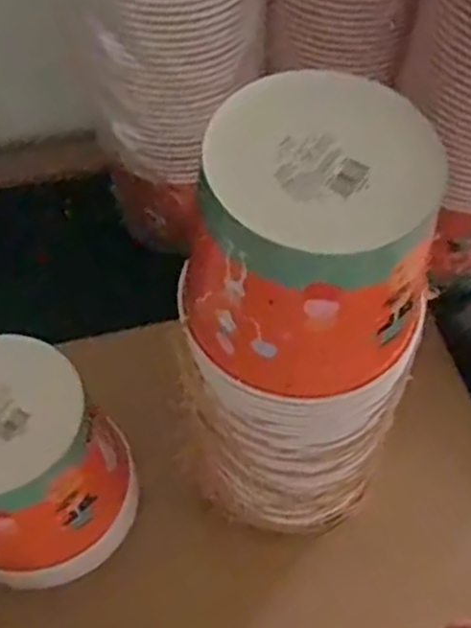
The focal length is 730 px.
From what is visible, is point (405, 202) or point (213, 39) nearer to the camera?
point (405, 202)

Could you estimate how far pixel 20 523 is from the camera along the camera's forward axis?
528 millimetres

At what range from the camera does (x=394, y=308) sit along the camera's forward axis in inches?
16.21

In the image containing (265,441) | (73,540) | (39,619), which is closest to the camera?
(265,441)

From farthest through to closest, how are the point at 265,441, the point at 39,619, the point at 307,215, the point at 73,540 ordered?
the point at 39,619
the point at 73,540
the point at 265,441
the point at 307,215

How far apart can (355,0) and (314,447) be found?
38.3 centimetres

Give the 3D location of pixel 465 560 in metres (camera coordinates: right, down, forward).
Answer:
(0.221, 0.237, 0.678)

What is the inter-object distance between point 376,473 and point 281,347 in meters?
0.36

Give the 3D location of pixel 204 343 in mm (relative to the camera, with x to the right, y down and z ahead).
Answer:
(-19, 19, 464)

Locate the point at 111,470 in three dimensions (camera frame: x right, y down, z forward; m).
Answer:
(-0.099, 0.127, 0.593)

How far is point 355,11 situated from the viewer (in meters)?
0.64

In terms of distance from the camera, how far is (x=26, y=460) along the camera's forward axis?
519mm

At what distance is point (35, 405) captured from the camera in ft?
1.76

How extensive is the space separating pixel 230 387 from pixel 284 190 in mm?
148

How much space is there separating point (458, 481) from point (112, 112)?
1.542 feet

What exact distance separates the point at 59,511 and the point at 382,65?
1.541ft

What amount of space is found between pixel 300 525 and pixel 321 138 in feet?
1.19

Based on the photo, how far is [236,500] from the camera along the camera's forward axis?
24.77 inches

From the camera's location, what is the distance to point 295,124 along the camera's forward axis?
407 millimetres

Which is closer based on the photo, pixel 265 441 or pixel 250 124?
pixel 250 124

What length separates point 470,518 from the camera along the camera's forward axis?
68.4 cm

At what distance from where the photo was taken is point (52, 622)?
72.0cm

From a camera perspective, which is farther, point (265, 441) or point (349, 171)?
point (265, 441)
